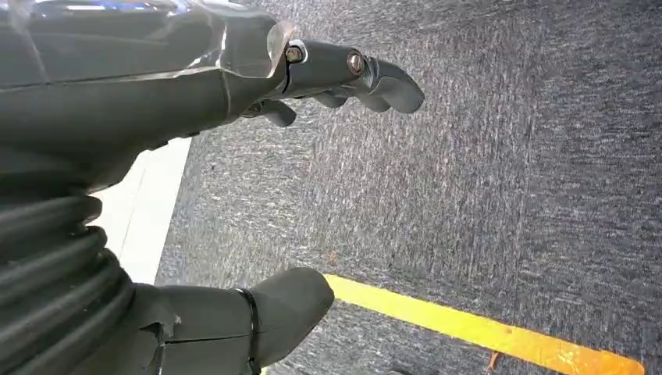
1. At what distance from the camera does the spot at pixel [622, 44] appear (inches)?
19.8 inches
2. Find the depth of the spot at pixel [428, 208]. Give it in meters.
0.625 meters
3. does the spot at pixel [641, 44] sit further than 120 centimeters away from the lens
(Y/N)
N
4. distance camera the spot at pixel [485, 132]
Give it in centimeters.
59.4 centimeters
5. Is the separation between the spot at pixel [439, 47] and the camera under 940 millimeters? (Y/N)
Y
